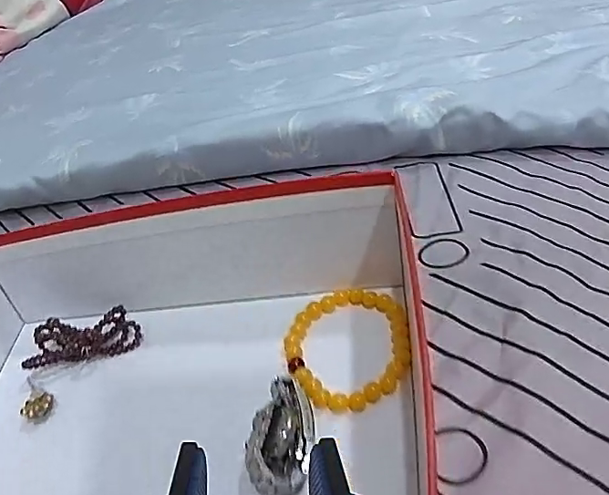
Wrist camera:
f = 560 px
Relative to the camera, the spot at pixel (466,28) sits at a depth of 0.473 m.
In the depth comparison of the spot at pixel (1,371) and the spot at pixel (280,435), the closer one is the spot at pixel (280,435).
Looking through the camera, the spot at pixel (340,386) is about 0.235 m away.
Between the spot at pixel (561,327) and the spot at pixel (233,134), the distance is 0.240 m.
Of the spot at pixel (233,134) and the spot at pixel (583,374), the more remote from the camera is the spot at pixel (233,134).
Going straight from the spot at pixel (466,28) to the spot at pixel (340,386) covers 0.377 m.
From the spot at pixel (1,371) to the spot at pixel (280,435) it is 0.179 m.
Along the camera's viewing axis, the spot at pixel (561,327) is 0.235 m out.
